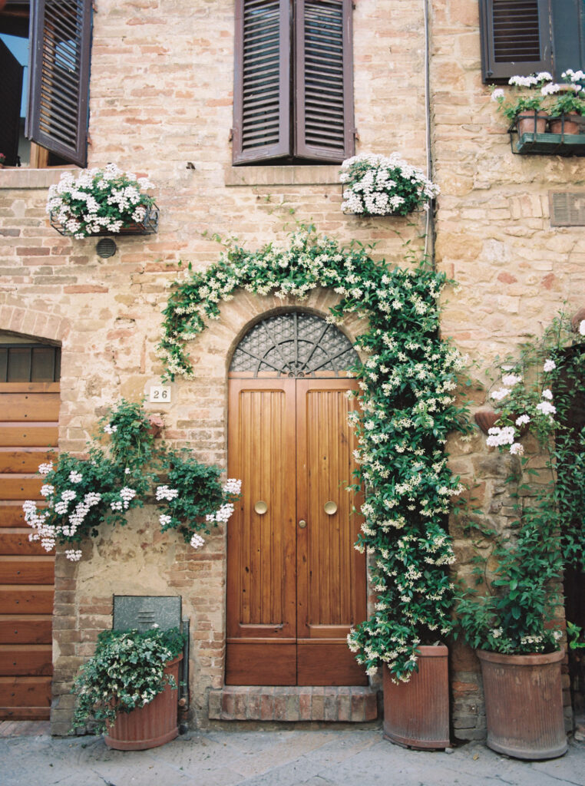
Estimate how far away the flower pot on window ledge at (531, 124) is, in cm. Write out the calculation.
Opposite edges: (516, 122), (547, 122)
True size ~ 23.0 cm
Size in the image = 547 - 516 = 31 px
Focal length ~ 580 px
Distance = focal length * true size / size in the image = 580 * 23.0 / 31 = 430.3 cm
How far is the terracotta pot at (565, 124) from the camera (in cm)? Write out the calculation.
Opposite edges: (549, 123), (580, 124)
True size ~ 23.3 cm
Size in the image = sqrt((580 - 549)**2 + (124 - 123)**2) = 31 px
Distance = focal length * true size / size in the image = 580 * 23.3 / 31 = 435.9 cm
